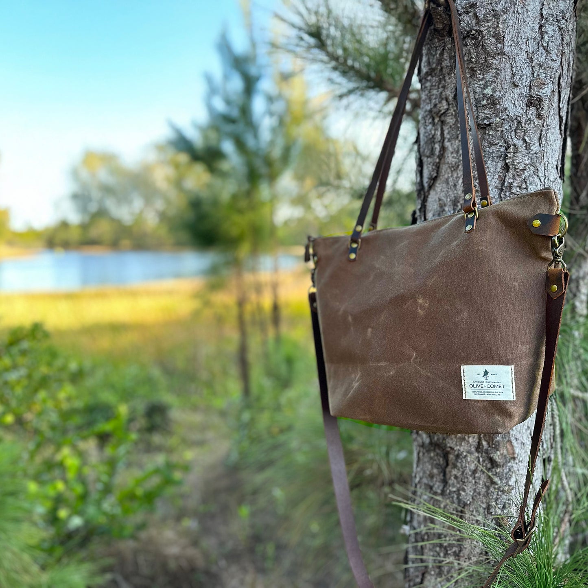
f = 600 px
Longest side of the white fabric label @ (x=488, y=383) — how long, in cm? A rough figure will do. Digits only.
6
Okay, and how long is the brass swivel clasp @ (x=559, y=245), in cm? A rough figure will do. Digits only.
6
Estimate the distance from the camera to the brass swivel clasp @ (x=559, y=245). Answer in cm. A rough figure will do. Digits only.
71
Along the viewing direction, how far away is the white fabric label @ (x=488, y=383), in cm? A rough figure will do. Digits only.
73
